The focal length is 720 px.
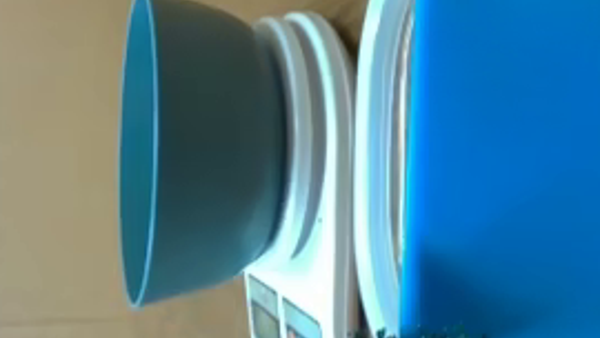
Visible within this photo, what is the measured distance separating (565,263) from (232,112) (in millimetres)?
254

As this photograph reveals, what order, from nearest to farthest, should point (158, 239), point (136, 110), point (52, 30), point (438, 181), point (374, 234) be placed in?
point (438, 181) → point (374, 234) → point (158, 239) → point (136, 110) → point (52, 30)

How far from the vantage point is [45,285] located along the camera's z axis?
118.3cm

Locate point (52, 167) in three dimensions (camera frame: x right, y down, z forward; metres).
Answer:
(-0.364, -0.005, 1.163)

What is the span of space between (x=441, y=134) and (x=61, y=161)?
1.13m

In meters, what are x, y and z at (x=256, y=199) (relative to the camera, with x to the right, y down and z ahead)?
(-0.019, 0.014, 0.356)

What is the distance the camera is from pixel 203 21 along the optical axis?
14.22 inches

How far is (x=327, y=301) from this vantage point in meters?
0.36

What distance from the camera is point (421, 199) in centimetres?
9.9

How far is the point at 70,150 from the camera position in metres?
1.17

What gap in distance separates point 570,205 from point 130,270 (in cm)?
36.7

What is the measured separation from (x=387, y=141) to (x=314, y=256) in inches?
7.67

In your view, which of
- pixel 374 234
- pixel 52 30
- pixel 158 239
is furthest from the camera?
pixel 52 30

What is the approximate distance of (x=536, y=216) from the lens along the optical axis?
10.0cm

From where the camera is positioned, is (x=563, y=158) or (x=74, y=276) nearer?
(x=563, y=158)

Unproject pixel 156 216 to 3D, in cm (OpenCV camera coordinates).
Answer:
(-6.0, 2.0, 32.8)

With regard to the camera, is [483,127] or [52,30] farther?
[52,30]

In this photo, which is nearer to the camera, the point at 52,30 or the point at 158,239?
the point at 158,239

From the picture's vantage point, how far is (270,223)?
14.55 inches

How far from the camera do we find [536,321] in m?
0.10

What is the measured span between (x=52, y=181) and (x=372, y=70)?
1050 millimetres

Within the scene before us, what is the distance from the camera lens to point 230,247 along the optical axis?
0.36m

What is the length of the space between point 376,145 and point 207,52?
0.572 ft
